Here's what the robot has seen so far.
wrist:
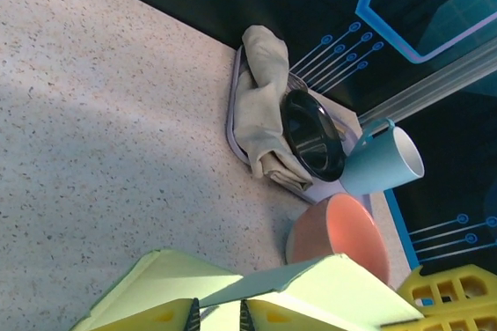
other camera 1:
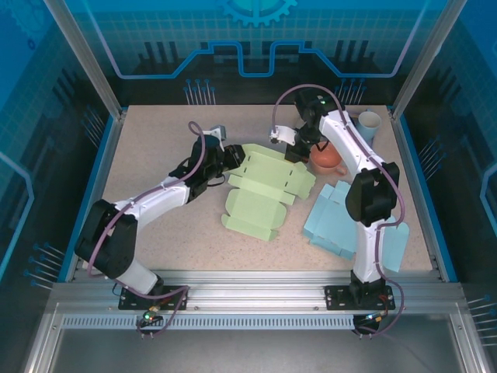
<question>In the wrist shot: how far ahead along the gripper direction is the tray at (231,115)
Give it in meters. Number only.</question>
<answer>0.347</answer>
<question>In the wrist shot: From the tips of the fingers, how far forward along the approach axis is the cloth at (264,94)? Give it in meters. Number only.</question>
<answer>0.355</answer>
